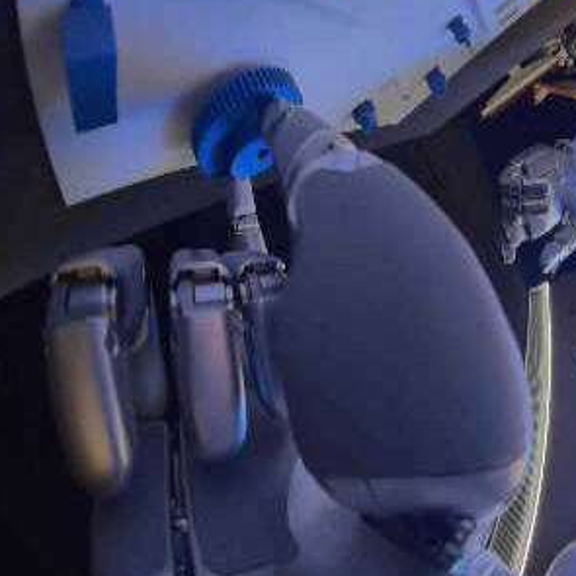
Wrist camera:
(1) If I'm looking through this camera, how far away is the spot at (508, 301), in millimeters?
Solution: 1723 mm
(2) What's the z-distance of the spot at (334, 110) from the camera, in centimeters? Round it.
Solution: 19 cm
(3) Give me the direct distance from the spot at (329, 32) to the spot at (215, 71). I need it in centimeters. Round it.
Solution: 6 cm
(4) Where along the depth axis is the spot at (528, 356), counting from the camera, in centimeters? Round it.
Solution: 172 cm
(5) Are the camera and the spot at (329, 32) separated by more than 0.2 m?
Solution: no
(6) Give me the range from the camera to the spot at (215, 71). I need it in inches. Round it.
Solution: 4 in
